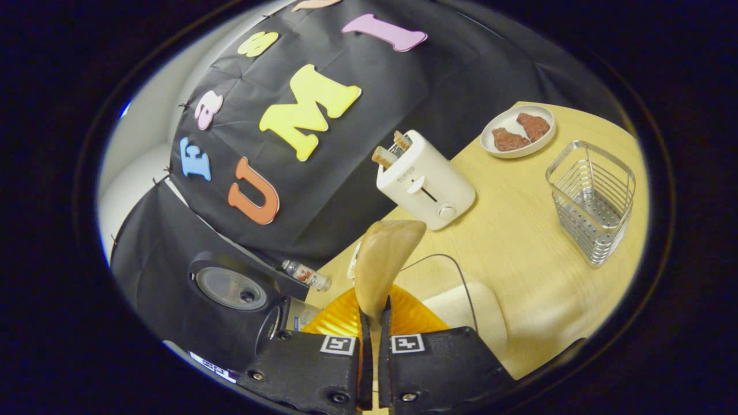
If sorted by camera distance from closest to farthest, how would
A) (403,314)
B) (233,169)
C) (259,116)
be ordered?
(403,314) → (259,116) → (233,169)

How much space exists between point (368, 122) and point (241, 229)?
0.866m

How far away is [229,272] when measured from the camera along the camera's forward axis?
0.310 meters

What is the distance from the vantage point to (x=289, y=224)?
794 mm

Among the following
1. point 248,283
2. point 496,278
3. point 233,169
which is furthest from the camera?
point 233,169

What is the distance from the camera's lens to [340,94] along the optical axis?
498 mm

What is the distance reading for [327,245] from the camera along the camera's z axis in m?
0.828

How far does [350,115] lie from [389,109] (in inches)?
5.06

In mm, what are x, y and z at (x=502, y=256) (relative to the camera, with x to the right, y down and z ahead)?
(199, 77, 214)

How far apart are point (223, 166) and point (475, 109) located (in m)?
1.098

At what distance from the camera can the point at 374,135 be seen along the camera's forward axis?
1.845 feet

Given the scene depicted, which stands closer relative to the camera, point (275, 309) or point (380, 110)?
point (275, 309)

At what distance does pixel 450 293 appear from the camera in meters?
0.233

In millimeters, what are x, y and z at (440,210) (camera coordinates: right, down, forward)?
(135, -1, 328)

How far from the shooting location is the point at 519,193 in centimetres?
25.0

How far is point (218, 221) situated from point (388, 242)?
1.137 metres

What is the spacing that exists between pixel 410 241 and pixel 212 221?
3.914 feet

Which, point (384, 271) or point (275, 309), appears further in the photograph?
point (275, 309)

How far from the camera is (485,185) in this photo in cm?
34.3

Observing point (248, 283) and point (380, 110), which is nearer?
point (248, 283)

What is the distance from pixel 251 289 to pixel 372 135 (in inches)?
24.31

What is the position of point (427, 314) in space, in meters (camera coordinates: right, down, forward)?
(0.034, 0.068, 0.088)

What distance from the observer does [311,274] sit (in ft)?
1.928
